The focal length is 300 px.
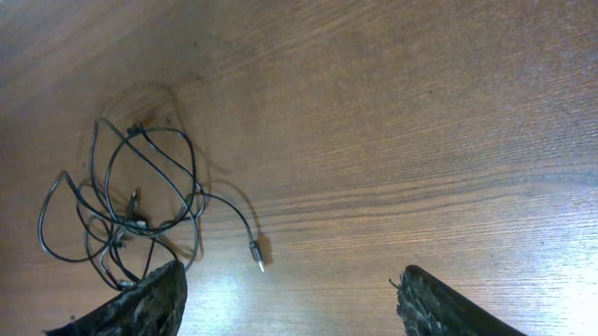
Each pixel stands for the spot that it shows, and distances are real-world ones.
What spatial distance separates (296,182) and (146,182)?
219mm

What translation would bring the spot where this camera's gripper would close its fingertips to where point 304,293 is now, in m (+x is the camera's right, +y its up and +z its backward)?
(0.009, -0.103, -0.235)

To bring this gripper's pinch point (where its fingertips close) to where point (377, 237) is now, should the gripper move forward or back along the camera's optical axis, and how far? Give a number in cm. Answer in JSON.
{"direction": "forward", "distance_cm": 19.1}

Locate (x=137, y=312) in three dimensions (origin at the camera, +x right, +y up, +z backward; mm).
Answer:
(-35, -32, -66)

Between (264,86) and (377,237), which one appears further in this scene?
(264,86)

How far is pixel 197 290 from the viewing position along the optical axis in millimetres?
398

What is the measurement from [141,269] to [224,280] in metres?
0.150

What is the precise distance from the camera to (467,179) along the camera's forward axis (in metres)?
0.246

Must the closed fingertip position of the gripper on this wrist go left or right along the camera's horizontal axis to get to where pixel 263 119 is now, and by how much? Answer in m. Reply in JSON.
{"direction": "left", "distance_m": 0.033}

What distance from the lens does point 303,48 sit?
11.15 inches

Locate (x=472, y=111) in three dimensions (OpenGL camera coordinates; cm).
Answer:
(13.8, 4.4, -23.7)

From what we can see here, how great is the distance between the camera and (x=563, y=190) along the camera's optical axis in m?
0.221

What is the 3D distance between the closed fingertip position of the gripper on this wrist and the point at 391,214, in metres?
0.201

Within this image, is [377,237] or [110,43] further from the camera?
[110,43]

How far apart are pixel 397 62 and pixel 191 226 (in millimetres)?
301

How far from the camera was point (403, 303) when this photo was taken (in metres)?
0.092

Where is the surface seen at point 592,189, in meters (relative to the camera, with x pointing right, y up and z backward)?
(0.212, -0.016, -0.215)

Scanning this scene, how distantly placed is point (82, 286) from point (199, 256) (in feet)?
0.936

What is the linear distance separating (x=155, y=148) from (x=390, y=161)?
0.933 feet

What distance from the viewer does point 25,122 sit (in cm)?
49.5

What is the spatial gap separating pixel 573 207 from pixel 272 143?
25.3cm

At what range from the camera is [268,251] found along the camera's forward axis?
13.37 inches

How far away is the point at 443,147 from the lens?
0.818ft

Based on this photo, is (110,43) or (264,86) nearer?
(264,86)

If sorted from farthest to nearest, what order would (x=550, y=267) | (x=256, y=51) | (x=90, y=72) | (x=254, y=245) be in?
(x=90, y=72) > (x=254, y=245) > (x=256, y=51) > (x=550, y=267)

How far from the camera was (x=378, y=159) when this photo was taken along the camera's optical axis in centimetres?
27.2

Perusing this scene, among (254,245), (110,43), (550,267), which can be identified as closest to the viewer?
(550,267)
